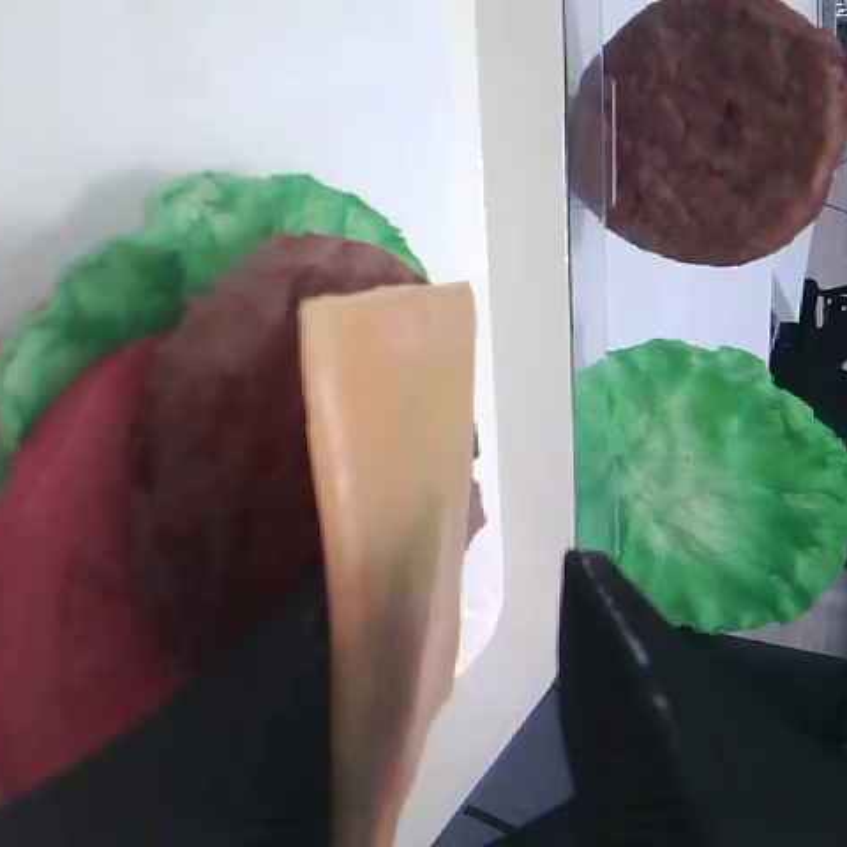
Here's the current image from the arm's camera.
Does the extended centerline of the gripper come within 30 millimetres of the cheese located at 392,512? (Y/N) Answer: Y
